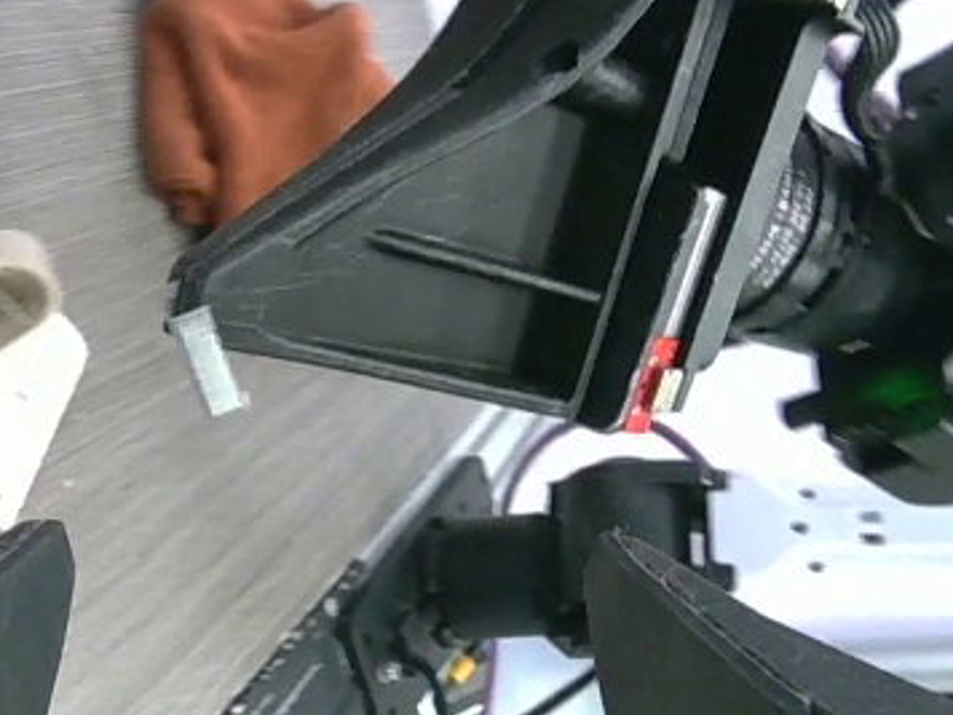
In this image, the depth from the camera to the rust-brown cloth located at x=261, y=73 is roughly 408 millimetres.
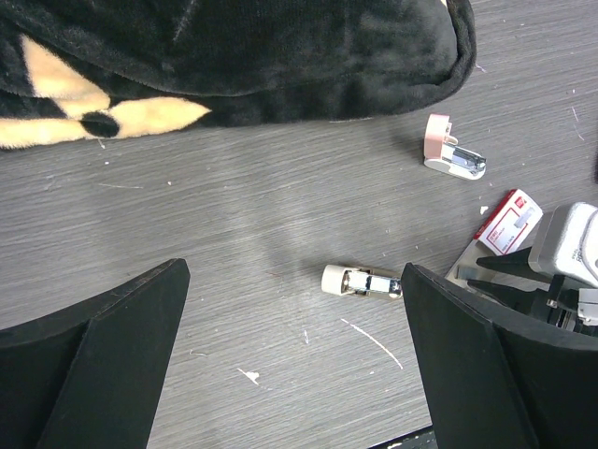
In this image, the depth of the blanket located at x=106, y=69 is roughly 228 millimetres.
